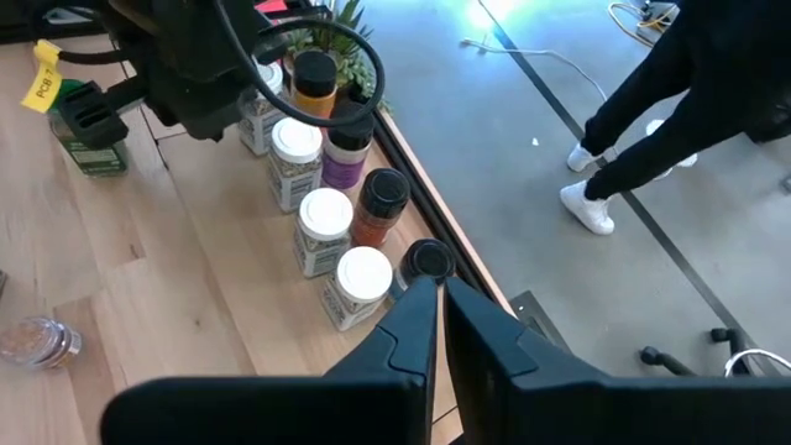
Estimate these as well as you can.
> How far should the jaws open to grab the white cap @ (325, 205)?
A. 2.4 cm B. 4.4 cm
B
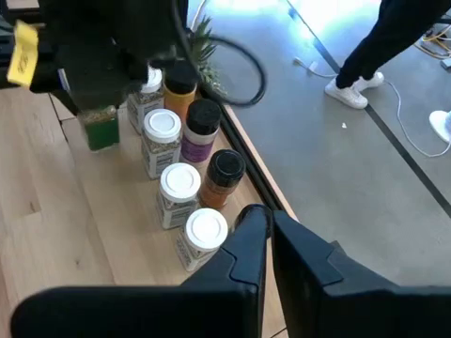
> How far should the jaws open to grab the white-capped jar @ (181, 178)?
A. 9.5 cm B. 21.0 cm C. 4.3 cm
C
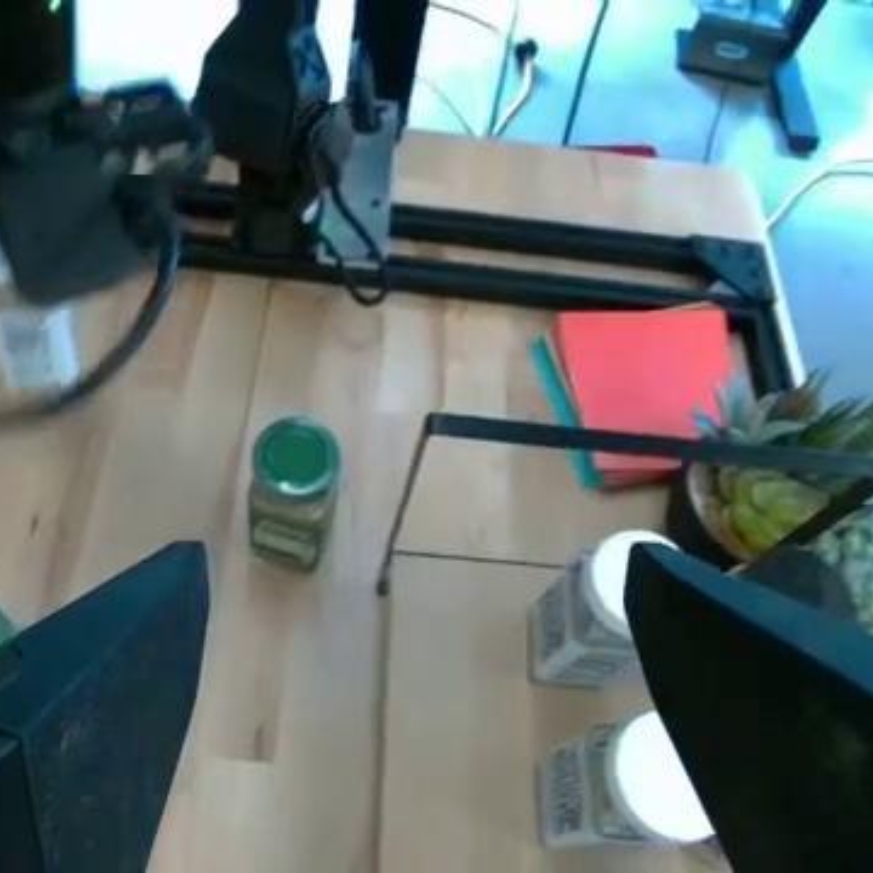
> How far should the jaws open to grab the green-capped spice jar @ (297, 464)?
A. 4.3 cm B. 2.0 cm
A
